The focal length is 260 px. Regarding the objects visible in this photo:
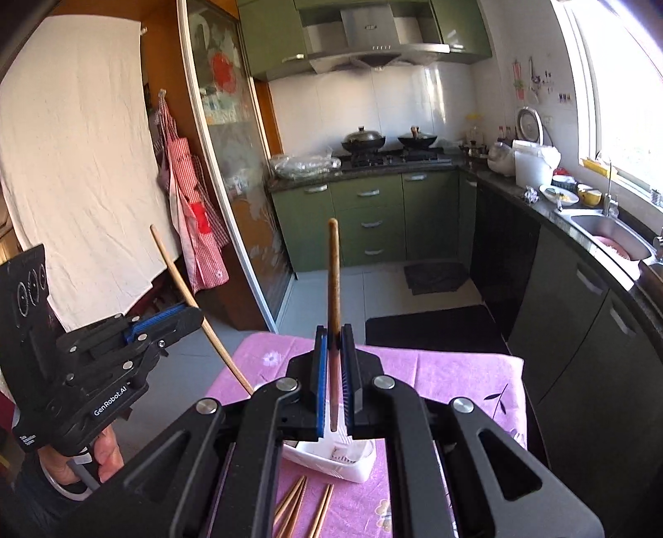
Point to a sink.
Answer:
[609,236]

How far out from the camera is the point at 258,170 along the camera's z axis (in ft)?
5.063

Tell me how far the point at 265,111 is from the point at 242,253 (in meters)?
1.242

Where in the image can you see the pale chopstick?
[182,285]

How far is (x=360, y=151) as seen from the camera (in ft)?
5.456

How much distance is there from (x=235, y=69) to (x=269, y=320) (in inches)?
64.93

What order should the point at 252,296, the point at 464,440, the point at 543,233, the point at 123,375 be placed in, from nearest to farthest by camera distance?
1. the point at 464,440
2. the point at 123,375
3. the point at 543,233
4. the point at 252,296

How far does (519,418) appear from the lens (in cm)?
27.7

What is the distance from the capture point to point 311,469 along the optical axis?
0.303 meters

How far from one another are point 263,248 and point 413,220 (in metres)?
1.026

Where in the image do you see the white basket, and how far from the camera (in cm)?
(352, 470), 19.6 cm

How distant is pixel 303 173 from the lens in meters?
1.636

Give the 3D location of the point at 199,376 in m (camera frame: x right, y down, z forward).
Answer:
(-0.815, 0.651, 1.362)

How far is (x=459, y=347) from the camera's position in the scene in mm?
1231

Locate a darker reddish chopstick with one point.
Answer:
[333, 269]

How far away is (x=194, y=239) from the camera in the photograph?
113.1 centimetres

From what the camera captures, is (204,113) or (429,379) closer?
(429,379)

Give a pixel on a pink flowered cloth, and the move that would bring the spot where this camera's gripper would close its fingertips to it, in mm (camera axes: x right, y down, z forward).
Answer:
(435,372), offset (191, 143, 279)

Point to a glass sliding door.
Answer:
(232, 186)

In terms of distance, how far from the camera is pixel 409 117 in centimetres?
172.2

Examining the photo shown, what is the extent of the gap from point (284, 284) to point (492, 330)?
4.772 ft

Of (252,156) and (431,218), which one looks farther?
(431,218)

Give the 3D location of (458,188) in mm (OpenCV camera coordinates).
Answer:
(873, -572, 1502)
